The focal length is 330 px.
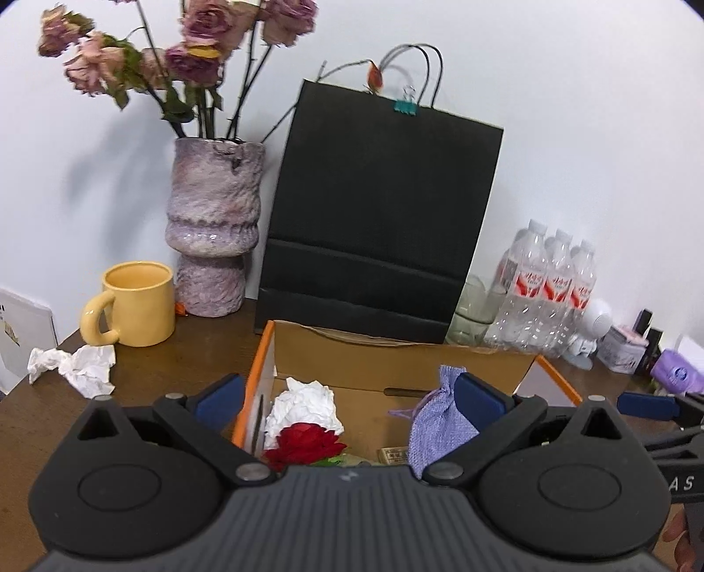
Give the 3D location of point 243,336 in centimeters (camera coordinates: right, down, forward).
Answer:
(-14.0, 5.4, 41.4)

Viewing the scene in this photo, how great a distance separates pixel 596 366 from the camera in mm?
535

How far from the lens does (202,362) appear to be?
0.344m

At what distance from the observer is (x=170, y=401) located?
0.285 ft

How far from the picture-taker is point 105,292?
0.290 meters

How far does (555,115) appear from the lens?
0.416 metres

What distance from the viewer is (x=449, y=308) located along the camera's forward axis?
0.418m

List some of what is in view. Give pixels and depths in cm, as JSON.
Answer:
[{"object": "lilac drawstring pouch", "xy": [434, 423], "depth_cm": 25.8}, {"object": "yellow mug", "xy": [137, 308], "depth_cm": 31.4}, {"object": "wooden table", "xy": [198, 348], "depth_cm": 36.5}, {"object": "white tissue wad", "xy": [306, 403], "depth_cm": 27.9}, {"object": "red rose", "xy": [304, 442], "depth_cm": 21.9}, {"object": "cardboard box", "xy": [396, 359], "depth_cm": 34.8}]

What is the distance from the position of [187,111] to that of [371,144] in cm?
23.1

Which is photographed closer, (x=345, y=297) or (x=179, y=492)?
(x=179, y=492)

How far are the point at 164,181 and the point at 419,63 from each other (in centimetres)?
44.9

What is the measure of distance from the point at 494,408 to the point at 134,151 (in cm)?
61.5

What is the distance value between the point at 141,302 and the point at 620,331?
0.845m

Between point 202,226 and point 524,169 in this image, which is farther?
point 524,169

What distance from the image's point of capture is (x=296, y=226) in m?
0.384

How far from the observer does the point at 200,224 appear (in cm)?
36.5

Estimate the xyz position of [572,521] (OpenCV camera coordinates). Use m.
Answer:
(0.038, 0.039, 0.036)

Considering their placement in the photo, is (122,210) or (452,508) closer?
(452,508)
